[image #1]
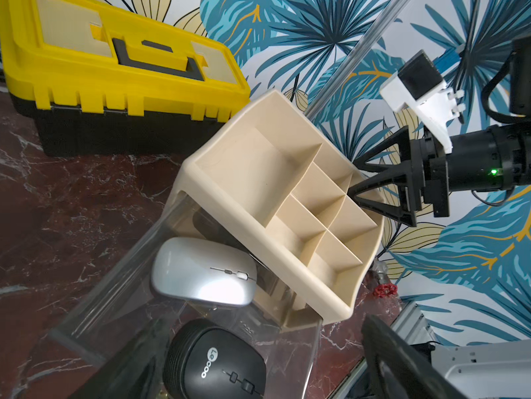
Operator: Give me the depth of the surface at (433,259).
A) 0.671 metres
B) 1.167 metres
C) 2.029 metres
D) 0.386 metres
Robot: A) 0.671 metres
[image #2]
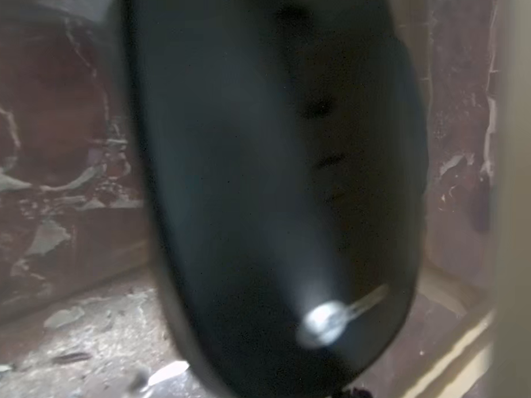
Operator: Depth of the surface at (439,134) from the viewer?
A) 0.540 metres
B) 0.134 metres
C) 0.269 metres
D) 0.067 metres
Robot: C) 0.269 metres
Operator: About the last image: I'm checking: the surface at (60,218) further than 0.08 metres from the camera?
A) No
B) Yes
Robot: B) Yes
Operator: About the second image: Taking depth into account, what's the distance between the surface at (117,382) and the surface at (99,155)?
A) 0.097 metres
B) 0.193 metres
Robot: A) 0.097 metres
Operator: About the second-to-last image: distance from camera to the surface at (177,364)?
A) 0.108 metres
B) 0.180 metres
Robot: B) 0.180 metres
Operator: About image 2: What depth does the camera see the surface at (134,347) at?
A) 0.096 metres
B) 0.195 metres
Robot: B) 0.195 metres
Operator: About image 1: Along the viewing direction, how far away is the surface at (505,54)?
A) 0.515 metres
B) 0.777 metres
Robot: A) 0.515 metres
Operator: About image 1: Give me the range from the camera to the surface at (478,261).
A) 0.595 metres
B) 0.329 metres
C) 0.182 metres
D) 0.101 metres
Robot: A) 0.595 metres
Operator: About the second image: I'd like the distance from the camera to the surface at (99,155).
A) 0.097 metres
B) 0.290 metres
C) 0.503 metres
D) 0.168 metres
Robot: D) 0.168 metres
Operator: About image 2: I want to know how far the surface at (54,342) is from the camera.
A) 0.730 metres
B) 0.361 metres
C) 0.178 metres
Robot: C) 0.178 metres
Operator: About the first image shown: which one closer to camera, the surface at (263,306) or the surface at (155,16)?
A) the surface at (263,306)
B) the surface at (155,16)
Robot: A) the surface at (263,306)
